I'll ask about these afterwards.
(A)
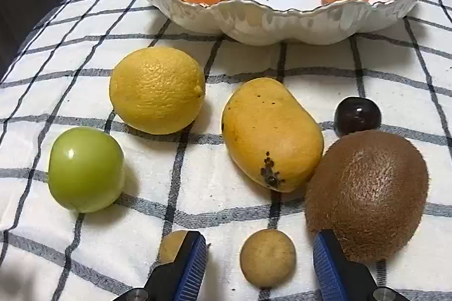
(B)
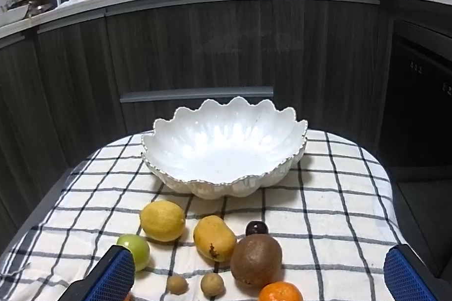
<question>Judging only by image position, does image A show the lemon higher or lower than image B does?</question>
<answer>higher</answer>
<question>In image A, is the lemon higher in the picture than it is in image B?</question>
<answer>yes</answer>
